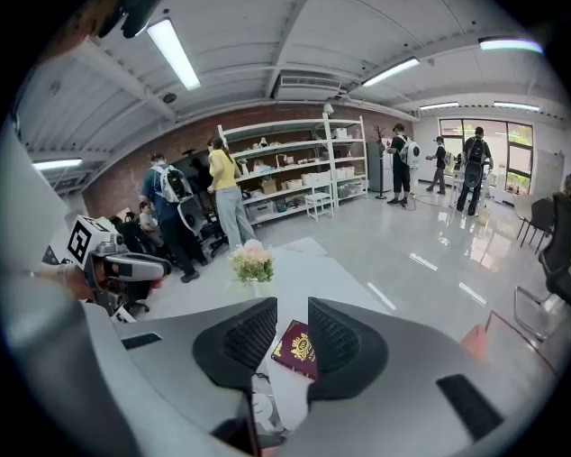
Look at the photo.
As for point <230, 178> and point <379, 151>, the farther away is point <379, 151>.
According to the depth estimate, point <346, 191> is 9 ft from the camera.
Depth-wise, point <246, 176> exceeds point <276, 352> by 7 ft.
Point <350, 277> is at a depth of 2 ft.
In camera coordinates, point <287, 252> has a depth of 3 ft.
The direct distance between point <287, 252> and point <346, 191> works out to 8 ft.
